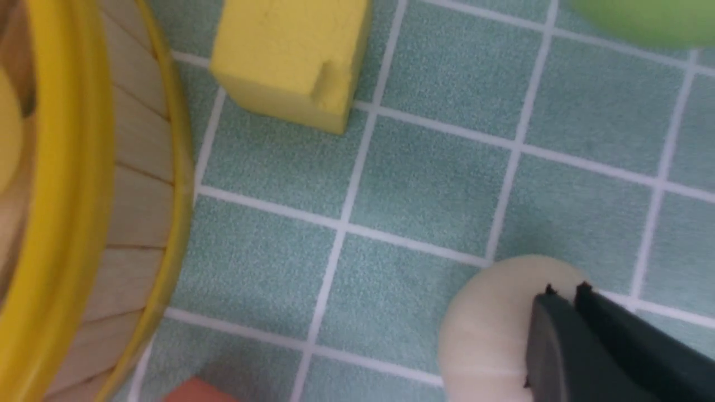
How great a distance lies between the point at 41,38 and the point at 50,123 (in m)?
0.016

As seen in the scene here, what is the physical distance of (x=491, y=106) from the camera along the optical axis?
0.170 m

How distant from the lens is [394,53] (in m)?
0.170

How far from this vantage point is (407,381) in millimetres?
164

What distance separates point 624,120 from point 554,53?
0.106 feet

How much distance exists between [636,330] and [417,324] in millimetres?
79

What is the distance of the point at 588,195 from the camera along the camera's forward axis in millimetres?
169

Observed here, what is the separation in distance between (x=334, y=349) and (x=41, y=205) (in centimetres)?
9.9

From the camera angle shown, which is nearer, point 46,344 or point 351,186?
point 46,344

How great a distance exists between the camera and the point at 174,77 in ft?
0.530

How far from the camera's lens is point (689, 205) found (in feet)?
0.552

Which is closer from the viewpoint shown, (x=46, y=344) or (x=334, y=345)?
(x=46, y=344)

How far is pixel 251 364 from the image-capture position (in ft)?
0.548

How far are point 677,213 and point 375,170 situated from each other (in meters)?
0.101

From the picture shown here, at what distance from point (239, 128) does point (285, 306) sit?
6.2cm

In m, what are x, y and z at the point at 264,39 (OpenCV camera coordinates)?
(-0.025, -0.045, 0.137)

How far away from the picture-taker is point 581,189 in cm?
16.9

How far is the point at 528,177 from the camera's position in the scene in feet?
0.557

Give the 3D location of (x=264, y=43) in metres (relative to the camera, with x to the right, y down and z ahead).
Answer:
(-0.025, -0.044, 0.137)

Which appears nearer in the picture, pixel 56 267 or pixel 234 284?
pixel 56 267

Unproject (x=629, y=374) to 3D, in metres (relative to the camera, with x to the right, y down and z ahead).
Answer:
(0.048, 0.030, 0.089)
